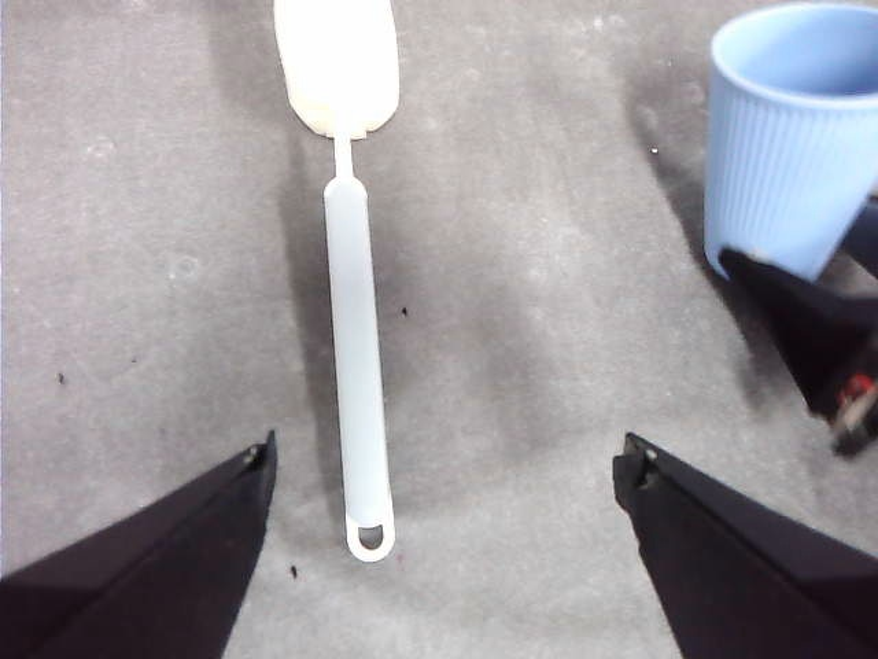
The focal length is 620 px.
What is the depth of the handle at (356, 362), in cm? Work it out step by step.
Actual span ≈ 16.8 cm
Endpoints: (341, 176), (373, 560)
Span in pixels = √((373 − 341)² + (560 − 176)²) = 385 px
Depth = focal length × actual span / span in pixels = 620 × 16.8 / 385 = 27.1 cm
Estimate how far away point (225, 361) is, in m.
0.273
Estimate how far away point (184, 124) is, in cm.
30.7
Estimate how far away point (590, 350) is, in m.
0.306
